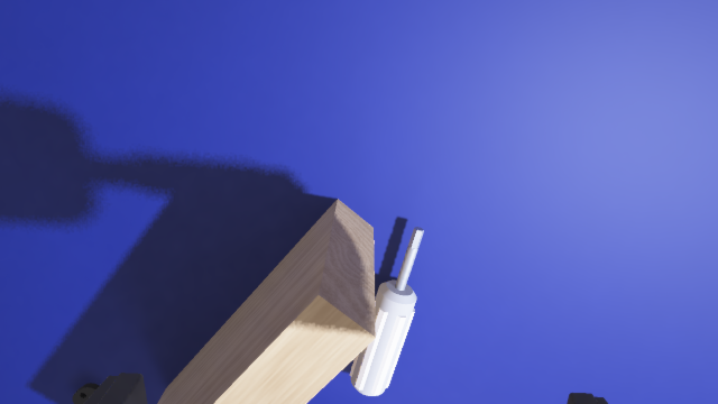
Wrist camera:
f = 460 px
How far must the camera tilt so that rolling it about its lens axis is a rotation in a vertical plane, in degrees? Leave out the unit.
70

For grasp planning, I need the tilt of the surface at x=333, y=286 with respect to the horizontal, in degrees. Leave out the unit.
90

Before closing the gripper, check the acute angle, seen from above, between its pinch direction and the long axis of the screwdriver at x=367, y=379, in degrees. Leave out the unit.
77

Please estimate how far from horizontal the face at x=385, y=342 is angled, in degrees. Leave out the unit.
9

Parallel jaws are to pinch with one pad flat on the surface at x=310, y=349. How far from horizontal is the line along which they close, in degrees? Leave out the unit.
90

